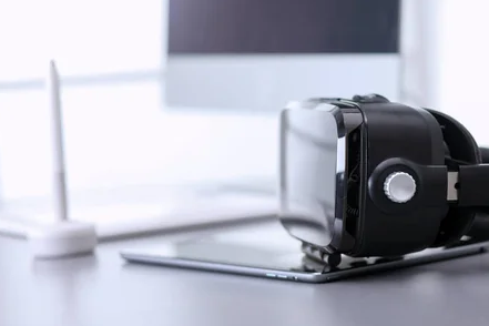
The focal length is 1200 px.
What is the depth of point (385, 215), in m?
0.810
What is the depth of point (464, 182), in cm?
83.4
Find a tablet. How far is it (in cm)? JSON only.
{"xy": [274, 255], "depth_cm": 89.5}
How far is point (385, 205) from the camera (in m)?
0.806
